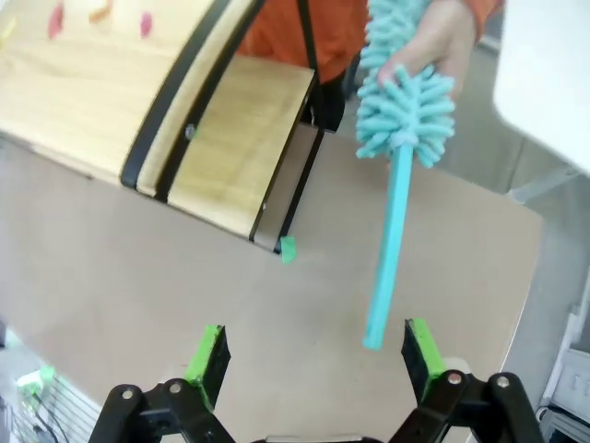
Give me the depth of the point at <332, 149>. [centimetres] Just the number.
50.4

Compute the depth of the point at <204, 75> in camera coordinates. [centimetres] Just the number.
18.3

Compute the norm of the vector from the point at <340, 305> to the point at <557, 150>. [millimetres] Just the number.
442

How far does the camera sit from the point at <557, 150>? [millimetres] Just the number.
411

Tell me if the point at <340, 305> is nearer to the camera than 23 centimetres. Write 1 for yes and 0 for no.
0

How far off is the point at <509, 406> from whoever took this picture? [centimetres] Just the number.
7.2

